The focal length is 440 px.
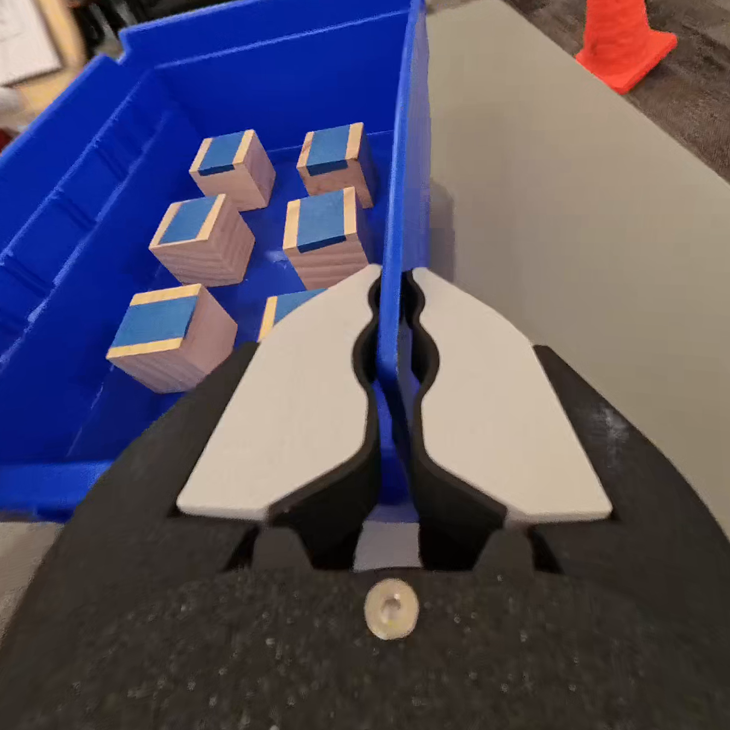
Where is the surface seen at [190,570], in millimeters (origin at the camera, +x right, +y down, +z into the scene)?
(-22, 25, 62)

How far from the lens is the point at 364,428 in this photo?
0.256ft

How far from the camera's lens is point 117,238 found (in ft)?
0.874

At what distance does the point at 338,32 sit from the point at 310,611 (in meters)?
0.320

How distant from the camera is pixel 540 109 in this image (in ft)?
1.142

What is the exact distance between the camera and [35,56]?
327 mm

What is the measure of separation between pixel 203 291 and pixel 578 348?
19.4cm

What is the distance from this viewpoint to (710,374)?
0.197 metres

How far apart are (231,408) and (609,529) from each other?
0.207 feet

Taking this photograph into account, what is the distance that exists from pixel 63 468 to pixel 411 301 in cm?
13.6

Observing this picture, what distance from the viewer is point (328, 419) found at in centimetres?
8.0

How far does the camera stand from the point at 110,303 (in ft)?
0.855

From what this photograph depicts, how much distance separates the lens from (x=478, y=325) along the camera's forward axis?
9.8 centimetres

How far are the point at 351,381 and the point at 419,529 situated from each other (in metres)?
0.136

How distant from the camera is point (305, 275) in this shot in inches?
9.29

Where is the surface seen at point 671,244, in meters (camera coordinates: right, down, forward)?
(0.182, -0.072, 0.239)

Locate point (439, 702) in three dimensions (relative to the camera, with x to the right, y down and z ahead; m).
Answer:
(0.008, 0.032, 0.047)

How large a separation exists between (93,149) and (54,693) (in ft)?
0.950
